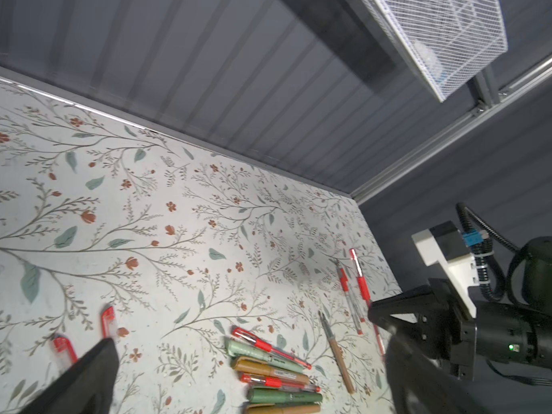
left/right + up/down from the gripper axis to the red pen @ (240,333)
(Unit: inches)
left by 0.5; down by 9.3
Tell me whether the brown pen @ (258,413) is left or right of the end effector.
right
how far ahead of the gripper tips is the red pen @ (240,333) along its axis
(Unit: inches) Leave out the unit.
7.5
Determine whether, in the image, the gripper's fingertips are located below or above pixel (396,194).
below
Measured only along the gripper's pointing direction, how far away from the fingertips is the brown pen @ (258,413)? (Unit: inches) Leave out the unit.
4.6
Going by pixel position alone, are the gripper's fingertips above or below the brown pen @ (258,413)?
above
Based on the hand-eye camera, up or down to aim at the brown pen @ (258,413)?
down
